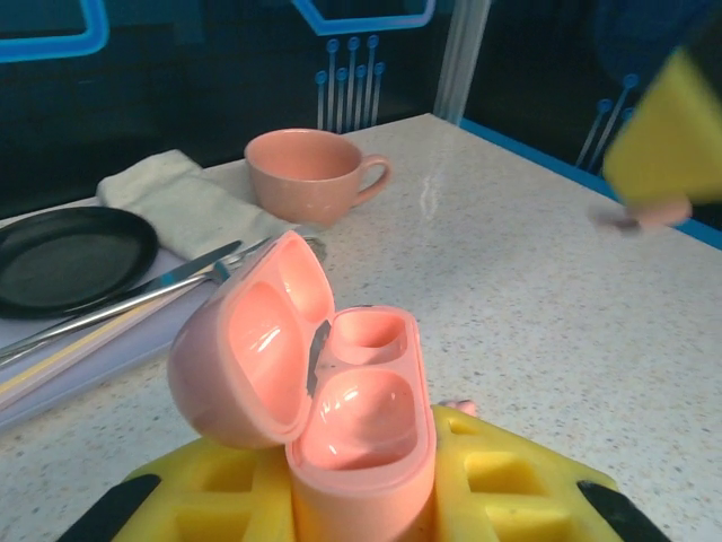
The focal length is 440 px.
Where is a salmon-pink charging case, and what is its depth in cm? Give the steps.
Position in the image: (272, 367)
Edges: (221, 286), (428, 504)
Apparent size = √((428 − 221)² + (504 − 286)²) = 301 px
Physical size ≈ 4.5 cm
Distance from the camera = focal length × physical size / apparent size = 440 × 4.5 / 301 = 6.6 cm
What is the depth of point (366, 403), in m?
0.075
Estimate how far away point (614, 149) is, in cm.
12.5
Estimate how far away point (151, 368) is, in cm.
31.9
